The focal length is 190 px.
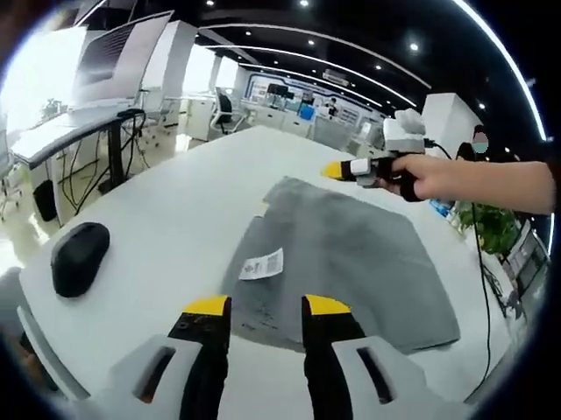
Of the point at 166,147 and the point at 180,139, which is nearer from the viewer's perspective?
the point at 166,147

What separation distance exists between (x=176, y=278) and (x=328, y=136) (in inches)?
96.60

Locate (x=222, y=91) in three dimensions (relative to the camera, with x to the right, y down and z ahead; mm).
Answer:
(-696, -1634, 2023)

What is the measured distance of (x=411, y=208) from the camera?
1.801 ft

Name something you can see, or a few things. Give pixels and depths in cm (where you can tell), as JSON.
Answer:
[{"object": "black computer mouse", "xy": [79, 256]}, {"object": "leafy green plant", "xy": [493, 229]}, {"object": "white table", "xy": [175, 210], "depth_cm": 23.2}]

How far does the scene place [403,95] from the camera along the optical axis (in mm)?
3402

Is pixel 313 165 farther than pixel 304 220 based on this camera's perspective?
Yes

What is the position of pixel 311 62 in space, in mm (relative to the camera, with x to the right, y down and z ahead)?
(1212, -4920, 4468)

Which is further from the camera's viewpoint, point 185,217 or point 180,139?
point 180,139

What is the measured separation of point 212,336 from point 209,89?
6.156 m

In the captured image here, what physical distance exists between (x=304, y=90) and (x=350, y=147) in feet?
12.686

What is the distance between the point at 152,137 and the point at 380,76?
5400mm

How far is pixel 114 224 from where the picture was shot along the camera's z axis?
174 millimetres

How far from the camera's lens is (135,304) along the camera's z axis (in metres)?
0.116

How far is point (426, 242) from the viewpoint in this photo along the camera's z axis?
0.363 meters

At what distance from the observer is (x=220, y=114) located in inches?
74.59

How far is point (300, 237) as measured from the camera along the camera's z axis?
10.08 inches

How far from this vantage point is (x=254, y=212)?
0.277 metres
